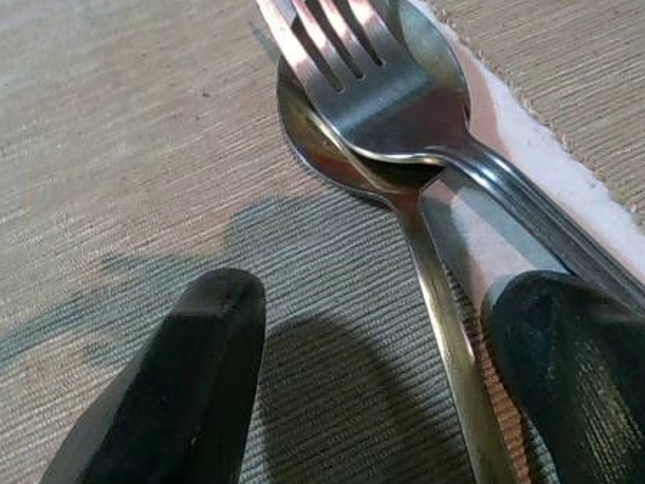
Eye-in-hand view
(1) I'd like the distance from the camera to the fork seen at (378, 147). In mm, please. Return JSON.
Solution: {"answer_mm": 119}
(2) dist the fork seen at (378, 147) to the spot at (476, 378), in mm? Return JSON.
Solution: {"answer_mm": 50}
(3) How far does the spot at (242, 257) lie from the point of view of this shot, in mm? Return JSON.
Solution: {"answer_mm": 120}
(4) The spot at (142, 389) is how far from the camera, in mm? Return JSON.
Solution: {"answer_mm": 69}
(5) how far away is the spot at (476, 378) from the camera in this shot
In mm, please. Return JSON.
Solution: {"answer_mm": 96}
(6) How much is the distance from the spot at (242, 377) to the spot at (167, 52), in mm? Return JSON.
Solution: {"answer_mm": 99}
